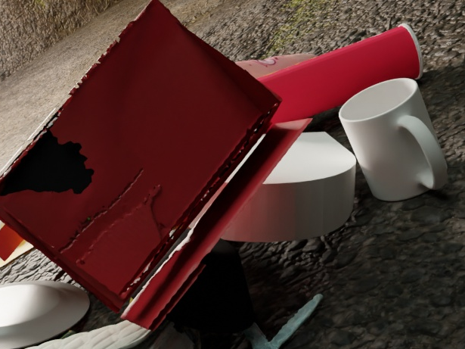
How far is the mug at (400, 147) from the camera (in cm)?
64.2
